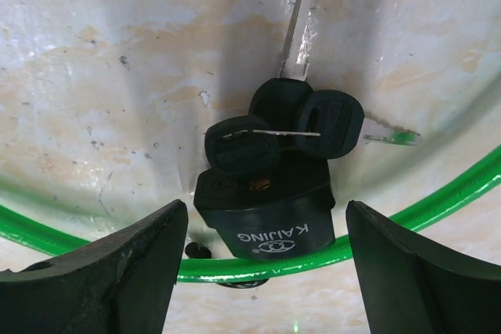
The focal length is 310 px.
Prompt: sideways move needed to align with the key near (241, 150) (centimetres)? No need to be exact. Number only. Count right as positive.
Response: -1

Prompt: Euclidean distance, fingertips → the black padlock near (267, 212) (centimetres)? No need to be exact. Number only.
Response: 2

